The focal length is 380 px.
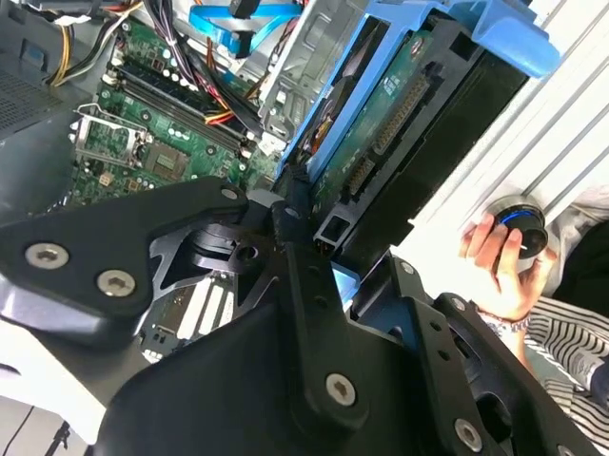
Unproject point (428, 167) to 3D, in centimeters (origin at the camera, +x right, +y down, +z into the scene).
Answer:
(3.7, -1.7, 11.1)

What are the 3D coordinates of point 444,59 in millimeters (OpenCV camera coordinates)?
(38, -44, 99)

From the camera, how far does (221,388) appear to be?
0.061 metres

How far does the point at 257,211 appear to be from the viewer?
11.7cm

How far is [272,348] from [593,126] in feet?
1.591

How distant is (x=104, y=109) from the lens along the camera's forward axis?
38.5 centimetres

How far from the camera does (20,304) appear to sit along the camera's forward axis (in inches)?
2.33

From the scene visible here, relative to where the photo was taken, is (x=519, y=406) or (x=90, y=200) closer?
(x=519, y=406)

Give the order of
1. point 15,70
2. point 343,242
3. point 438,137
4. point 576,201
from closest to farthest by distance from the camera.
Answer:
point 438,137 < point 343,242 < point 15,70 < point 576,201

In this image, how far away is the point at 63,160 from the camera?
1.315 feet

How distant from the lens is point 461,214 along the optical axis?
46.9 cm

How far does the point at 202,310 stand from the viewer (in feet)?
1.515

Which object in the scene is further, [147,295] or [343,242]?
[343,242]

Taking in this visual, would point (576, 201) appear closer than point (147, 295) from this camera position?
No

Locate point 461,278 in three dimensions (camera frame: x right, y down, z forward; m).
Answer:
(0.217, 0.072, 0.515)

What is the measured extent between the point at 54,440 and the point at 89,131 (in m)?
1.350

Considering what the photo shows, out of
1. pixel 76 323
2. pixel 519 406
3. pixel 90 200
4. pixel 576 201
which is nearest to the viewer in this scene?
pixel 76 323

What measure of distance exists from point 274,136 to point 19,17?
10.88 inches

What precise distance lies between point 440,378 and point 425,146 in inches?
2.49

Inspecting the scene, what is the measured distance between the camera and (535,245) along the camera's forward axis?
429mm

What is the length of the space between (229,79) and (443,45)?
267mm

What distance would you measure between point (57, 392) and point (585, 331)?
788mm

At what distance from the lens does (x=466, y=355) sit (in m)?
0.104
